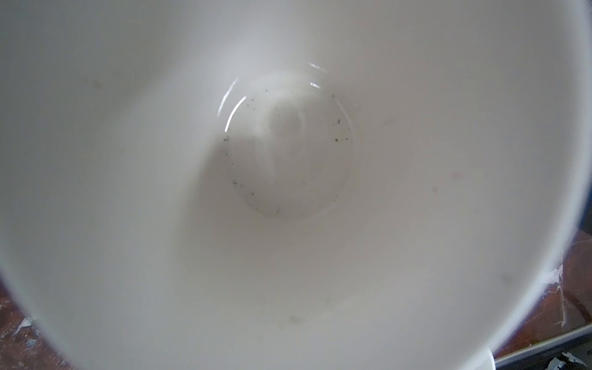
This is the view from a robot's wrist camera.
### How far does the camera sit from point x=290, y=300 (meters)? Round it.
approximately 0.08 m

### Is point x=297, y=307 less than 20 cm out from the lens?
yes

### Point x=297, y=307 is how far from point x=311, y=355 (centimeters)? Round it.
approximately 2 cm

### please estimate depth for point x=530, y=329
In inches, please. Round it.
approximately 12 in

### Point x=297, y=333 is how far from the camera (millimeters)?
approximately 73 mm

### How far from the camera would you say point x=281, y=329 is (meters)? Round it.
approximately 0.07 m

